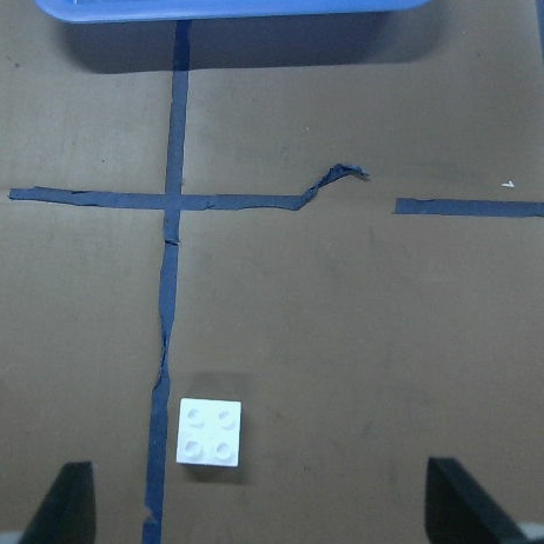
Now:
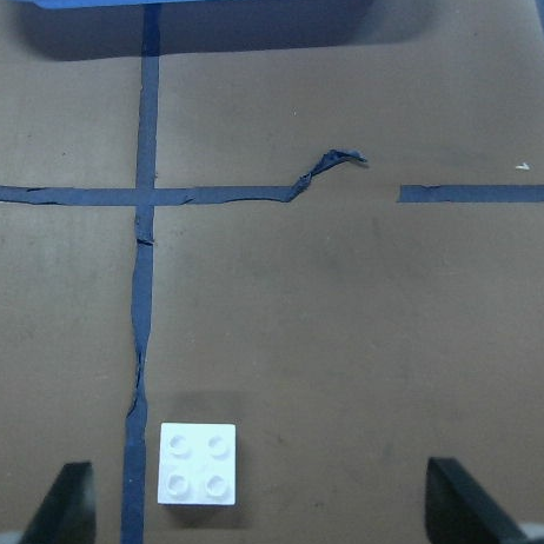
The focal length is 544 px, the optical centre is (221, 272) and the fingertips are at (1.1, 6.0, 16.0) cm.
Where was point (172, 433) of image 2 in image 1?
[189, 407]
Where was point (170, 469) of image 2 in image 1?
[186, 435]
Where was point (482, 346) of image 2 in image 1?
[455, 344]
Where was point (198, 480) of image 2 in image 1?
[209, 445]
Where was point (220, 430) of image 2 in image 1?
[228, 406]
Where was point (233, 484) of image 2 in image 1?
[237, 450]
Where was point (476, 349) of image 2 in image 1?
[450, 346]
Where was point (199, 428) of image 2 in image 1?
[211, 403]
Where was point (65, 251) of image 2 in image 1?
[104, 248]
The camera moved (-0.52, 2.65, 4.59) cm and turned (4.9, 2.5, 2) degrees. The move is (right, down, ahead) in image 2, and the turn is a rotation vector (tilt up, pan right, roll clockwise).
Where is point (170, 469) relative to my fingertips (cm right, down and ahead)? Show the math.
In image 1: (186, 435)
Lens distortion: small
With the camera's turn undone = (186, 435) rotated by (-4.9, -2.5, -2) degrees = (167, 489)
Shift in y = 489 − 469 = 20 px
Pixels from centre = 489 − 272 = 217 px
Depth = (focal length × move down − pixels from centre × move ahead) / shift = (544 × 2.65 − 217 × 4.59) / 20 = (1441.6 − 996.03) / 20 = 445.57 / 20 = 22.3 cm
Right of the camera = (x − centre x) × depth / focal length = (170 − 221) × 22.3 / 544 = -2.1 cm
Down from the camera = (y − centre y) × depth / focal length = (469 − 272) × 22.3 / 544 = 8.1 cm
From the fingertips = (right, down, depth) − fingertips = (-2.1, 8.1, 22.3) − (1.1, 6.0, 16.0) = (-3.2, 2.1, 6.3) cm
If I closed now, would that point be between the fingertips? no
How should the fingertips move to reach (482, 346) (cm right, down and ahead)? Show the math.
In image 1: (455, 344)
Lens distortion: small
With the camera's turn undone = (455, 344) rotated by (-4.9, -2.5, -2) degrees = (434, 382)
Shift in x = 434 − 482 = -48 px
Pixels from centre = 434 − 221 = 213 px
Depth = (focal length × move right − pixels from centre × move ahead) / shift = (544 × (-0.52) − 213 × 4.59) / (-48) = (-282.88 − 977.67) / (-48) = -1260.55 / (-48) = 26.3 cm
Right of the camera = (x − centre x) × depth / focal length = (482 − 221) × 26.3 / 544 = 12.6 cm
Down from the camera = (y − centre y) × depth / focal length = (346 − 272) × 26.3 / 544 = 3.6 cm
From the fingertips = (right, down, depth) − fingertips = (12.6, 3.6, 26.3) − (1.1, 6.0, 16.0) = (11.5, -2.4, 10.3) cm
If I closed now, would that point be between the fingertips? no
